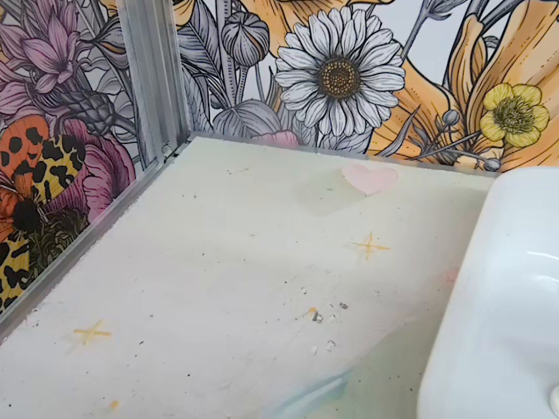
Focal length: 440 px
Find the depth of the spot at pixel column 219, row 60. Measured from the camera, the spot at pixel column 219, row 60 is 48.1 cm away.
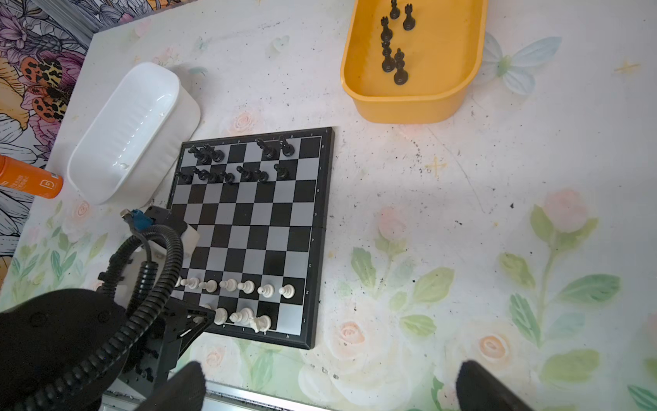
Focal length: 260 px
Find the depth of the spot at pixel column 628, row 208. Measured from the camera, the spot at pixel column 628, row 208 is 26.6 cm away.
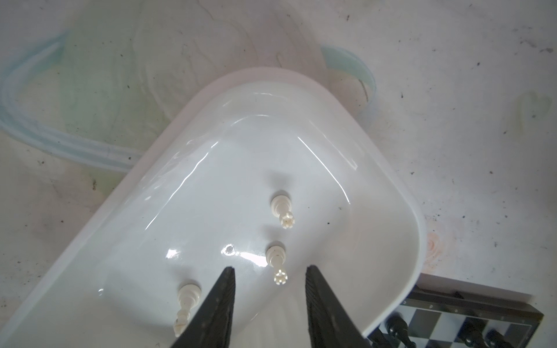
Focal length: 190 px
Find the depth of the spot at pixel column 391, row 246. Measured from the camera, the spot at pixel column 391, row 246 is 13.3 cm away.
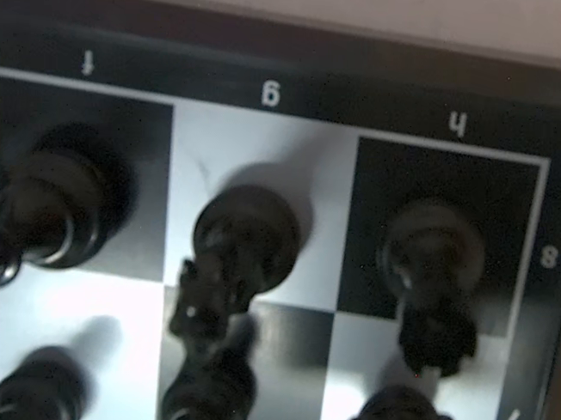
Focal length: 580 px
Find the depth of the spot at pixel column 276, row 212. Measured from the camera, the spot at pixel column 276, row 212 is 10.2 cm away.
